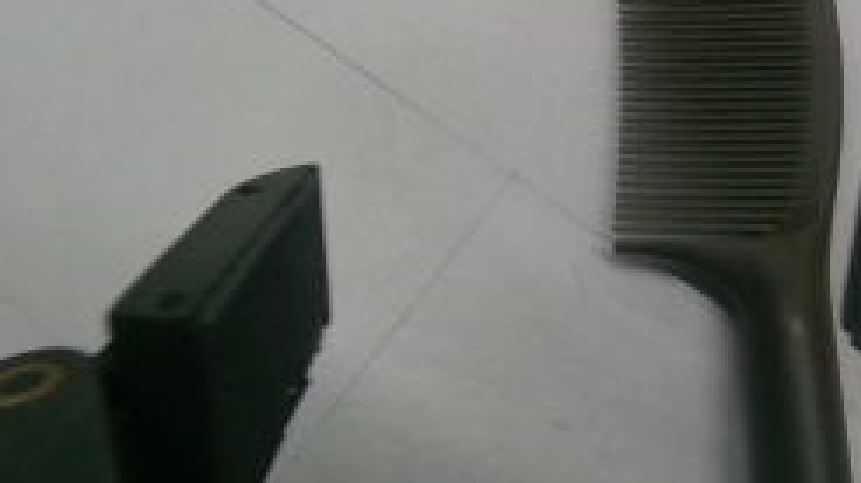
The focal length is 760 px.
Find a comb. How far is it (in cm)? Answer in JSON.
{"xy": [729, 57], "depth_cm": 18.3}
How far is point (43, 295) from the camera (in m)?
0.174
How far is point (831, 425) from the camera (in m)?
0.149
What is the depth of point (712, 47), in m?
0.184
